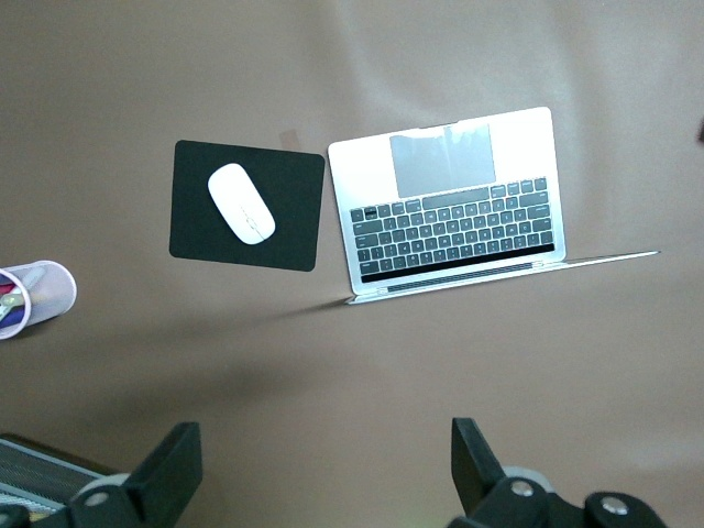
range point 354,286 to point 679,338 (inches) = 18.8
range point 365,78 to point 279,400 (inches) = 18.5
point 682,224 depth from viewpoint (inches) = 23.3
